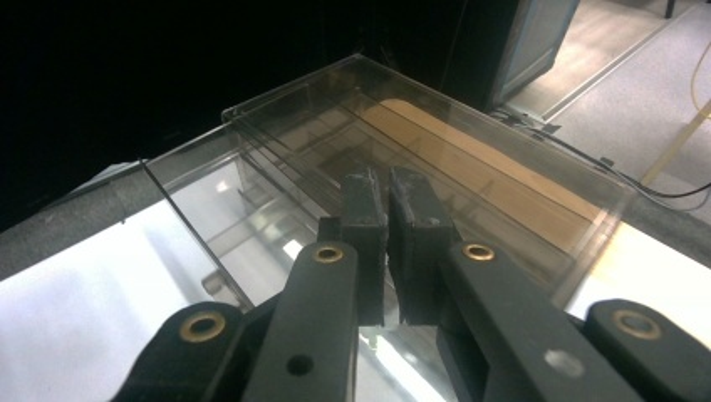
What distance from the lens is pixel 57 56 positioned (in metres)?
0.824

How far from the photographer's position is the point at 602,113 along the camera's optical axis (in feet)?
5.437

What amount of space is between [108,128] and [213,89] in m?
0.306

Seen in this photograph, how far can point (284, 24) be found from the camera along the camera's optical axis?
42.70 inches

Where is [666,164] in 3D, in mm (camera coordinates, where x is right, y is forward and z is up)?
(1222, 1417, 140)

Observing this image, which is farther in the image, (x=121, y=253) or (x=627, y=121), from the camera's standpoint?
(x=627, y=121)

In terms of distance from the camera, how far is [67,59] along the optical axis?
2.760ft

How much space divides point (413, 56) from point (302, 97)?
4.018ft

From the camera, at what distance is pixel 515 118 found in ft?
5.256

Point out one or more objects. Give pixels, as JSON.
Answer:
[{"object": "clear plastic drawer box", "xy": [277, 143]}]

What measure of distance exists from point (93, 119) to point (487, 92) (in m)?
1.255

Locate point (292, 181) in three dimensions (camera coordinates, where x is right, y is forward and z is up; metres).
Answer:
(-0.043, 0.253, 0.013)

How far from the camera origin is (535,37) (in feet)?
5.041

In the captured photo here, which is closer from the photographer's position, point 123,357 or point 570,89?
point 123,357

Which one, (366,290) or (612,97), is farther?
(612,97)

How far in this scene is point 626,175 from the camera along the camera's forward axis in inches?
54.03

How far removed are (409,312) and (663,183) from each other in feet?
5.592

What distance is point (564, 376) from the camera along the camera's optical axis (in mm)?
47
